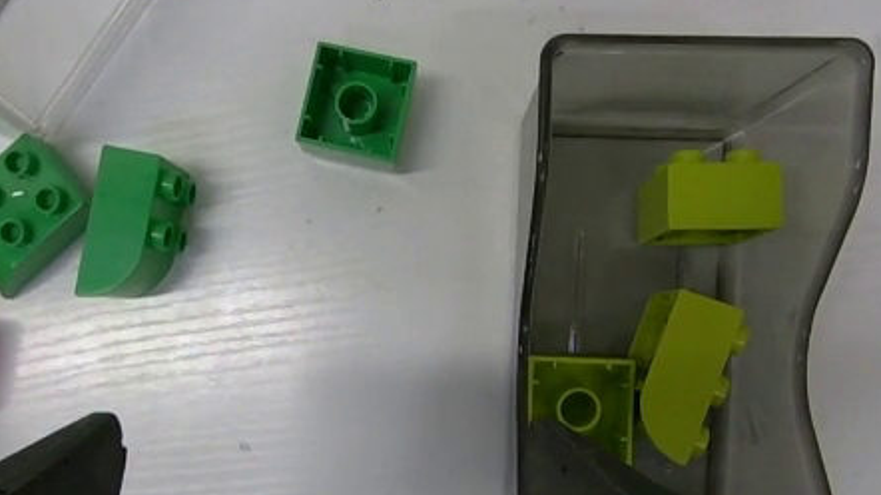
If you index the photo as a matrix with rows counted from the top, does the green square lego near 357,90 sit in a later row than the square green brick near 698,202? no
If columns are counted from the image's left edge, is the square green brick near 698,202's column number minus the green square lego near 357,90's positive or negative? positive
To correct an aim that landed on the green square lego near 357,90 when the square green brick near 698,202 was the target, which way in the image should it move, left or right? right
